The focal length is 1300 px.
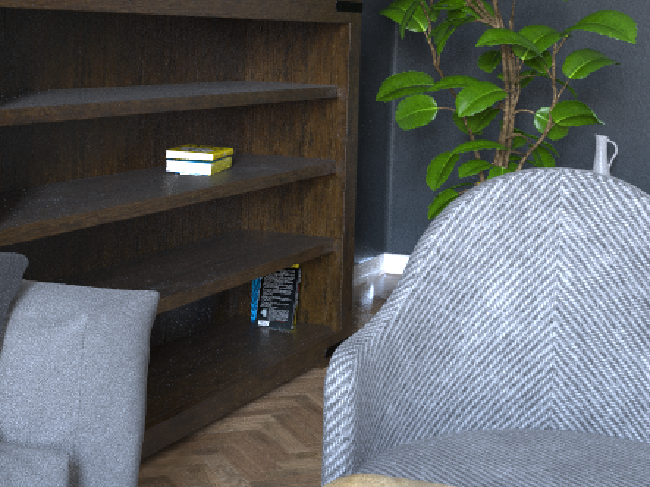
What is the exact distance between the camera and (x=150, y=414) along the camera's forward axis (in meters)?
3.18

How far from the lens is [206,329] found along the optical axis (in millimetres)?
4050

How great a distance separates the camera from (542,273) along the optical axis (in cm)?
204

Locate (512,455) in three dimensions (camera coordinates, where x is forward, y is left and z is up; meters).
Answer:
(1.89, -0.27, -0.31)

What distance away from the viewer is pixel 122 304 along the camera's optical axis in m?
2.06

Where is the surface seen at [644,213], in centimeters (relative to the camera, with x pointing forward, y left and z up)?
(199, -50, 5)

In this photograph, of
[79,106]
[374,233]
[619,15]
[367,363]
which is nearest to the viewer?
[367,363]

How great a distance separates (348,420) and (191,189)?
149cm

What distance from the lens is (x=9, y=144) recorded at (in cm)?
310

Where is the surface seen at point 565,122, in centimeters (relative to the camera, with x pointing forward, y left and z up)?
(401, -75, 38)

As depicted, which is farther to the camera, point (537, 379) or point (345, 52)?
point (345, 52)

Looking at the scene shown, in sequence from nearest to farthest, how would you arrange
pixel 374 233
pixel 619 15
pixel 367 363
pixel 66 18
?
pixel 367 363 → pixel 66 18 → pixel 619 15 → pixel 374 233

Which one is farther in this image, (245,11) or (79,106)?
(245,11)

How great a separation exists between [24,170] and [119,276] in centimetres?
39

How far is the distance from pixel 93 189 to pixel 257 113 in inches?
41.6

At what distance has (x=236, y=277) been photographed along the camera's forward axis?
3.46 meters

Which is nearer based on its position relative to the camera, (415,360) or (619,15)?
(415,360)

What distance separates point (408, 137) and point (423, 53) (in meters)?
0.36

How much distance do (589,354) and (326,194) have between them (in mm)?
2103

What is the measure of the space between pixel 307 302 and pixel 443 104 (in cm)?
151

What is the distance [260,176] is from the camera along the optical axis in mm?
3536

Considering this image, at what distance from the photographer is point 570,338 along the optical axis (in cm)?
204

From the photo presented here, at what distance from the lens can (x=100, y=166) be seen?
3.45m
